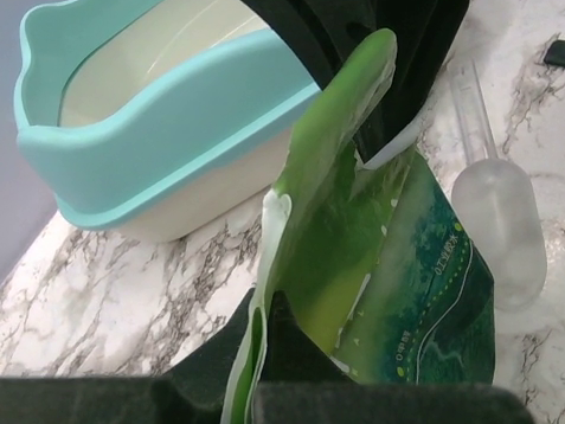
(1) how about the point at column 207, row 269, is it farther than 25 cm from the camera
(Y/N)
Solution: Y
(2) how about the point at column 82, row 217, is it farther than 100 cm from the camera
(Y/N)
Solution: N
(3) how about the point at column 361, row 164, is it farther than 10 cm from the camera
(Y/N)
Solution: Y
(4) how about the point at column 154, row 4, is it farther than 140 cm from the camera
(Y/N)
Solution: N
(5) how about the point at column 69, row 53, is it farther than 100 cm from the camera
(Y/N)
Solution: N
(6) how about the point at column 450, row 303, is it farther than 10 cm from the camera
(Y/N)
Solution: Y
